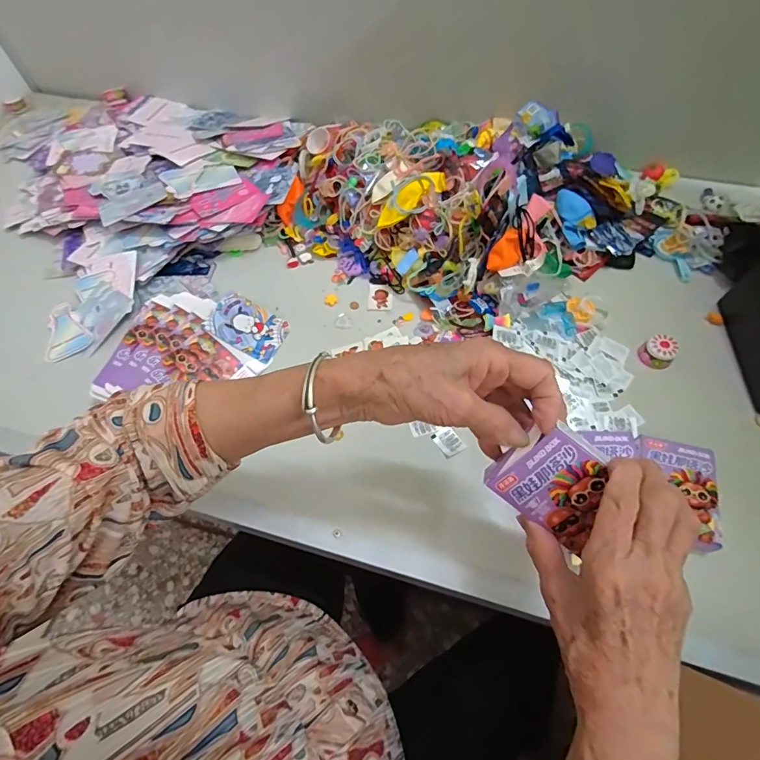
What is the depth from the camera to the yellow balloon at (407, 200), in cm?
52.7
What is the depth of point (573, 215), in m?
0.545
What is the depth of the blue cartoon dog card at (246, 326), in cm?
52.1
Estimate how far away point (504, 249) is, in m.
0.485
